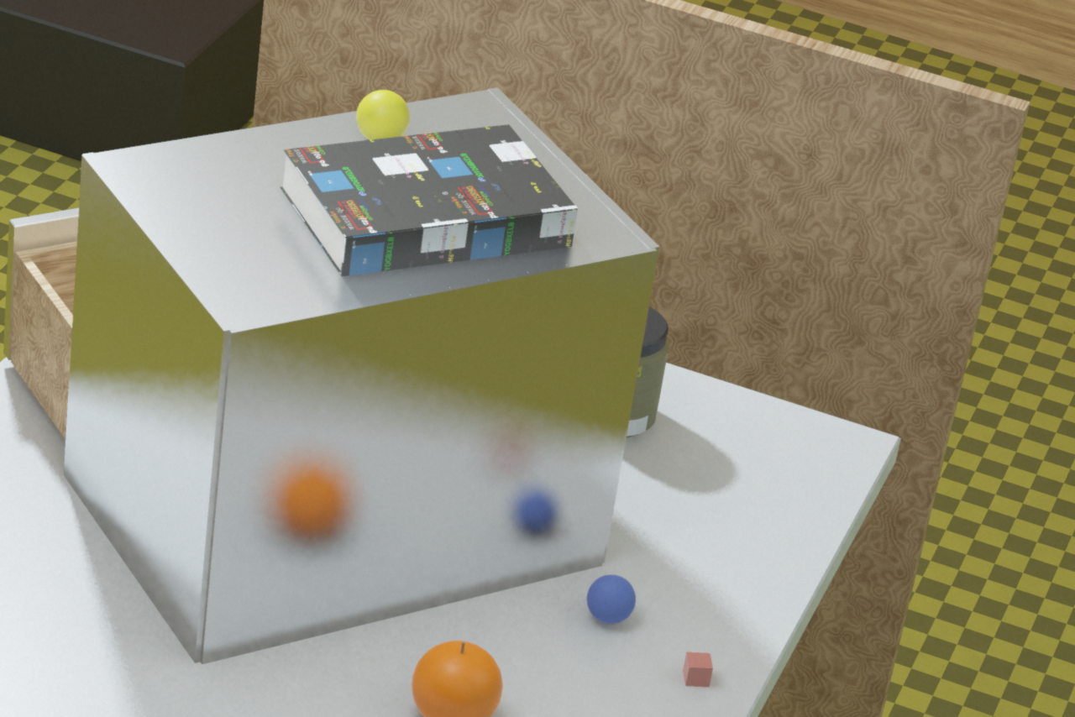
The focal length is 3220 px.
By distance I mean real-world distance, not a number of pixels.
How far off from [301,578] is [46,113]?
2.48 meters

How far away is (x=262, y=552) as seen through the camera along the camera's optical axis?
8.088 ft

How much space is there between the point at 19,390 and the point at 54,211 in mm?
2012

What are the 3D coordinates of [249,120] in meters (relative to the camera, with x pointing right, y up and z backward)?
(-0.451, 0.373, -5.049)

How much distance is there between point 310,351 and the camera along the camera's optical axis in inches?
93.60

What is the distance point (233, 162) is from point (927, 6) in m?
3.16

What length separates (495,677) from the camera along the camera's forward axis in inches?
96.40

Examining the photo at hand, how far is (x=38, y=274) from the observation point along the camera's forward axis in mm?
2705

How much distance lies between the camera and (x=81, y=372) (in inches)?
102.36

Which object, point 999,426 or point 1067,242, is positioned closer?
point 999,426

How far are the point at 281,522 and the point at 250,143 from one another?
315mm

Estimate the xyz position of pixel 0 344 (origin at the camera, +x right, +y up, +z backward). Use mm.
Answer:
(-741, 19, -4445)

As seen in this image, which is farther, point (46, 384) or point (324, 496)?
point (46, 384)

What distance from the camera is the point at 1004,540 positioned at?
4360 mm

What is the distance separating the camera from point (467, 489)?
2.54m

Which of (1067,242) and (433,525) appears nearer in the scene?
(433,525)

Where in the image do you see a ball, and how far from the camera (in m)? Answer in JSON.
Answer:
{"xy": [383, 115], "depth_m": 2.556}

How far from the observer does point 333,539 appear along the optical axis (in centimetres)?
249.6

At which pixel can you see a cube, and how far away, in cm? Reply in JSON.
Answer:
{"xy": [697, 669], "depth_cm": 254.3}
